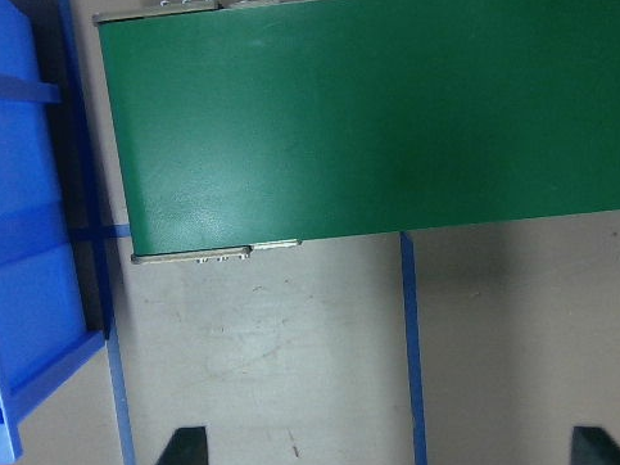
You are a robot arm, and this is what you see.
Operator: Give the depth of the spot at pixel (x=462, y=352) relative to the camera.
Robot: 0.470 meters
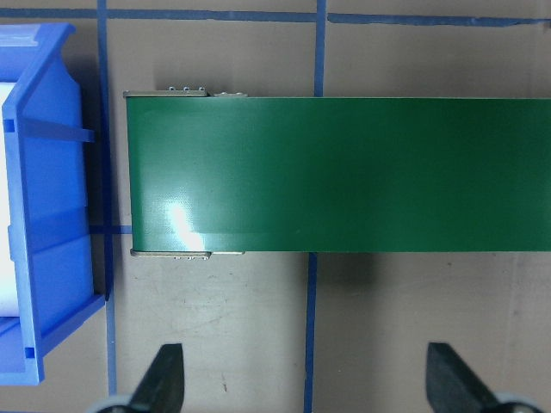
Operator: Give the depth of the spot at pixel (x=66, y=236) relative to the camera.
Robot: 0.410 meters
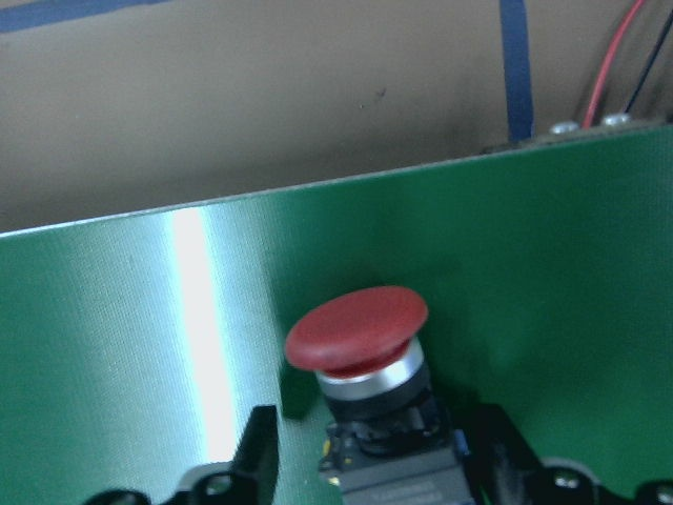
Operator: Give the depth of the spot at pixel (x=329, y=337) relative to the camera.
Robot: 0.132 meters
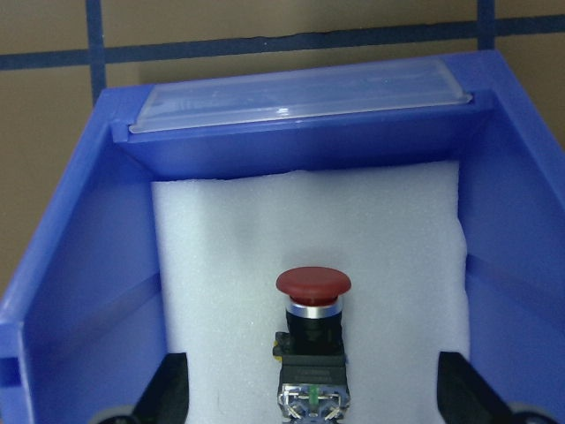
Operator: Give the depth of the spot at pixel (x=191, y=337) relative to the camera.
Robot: 0.238 meters
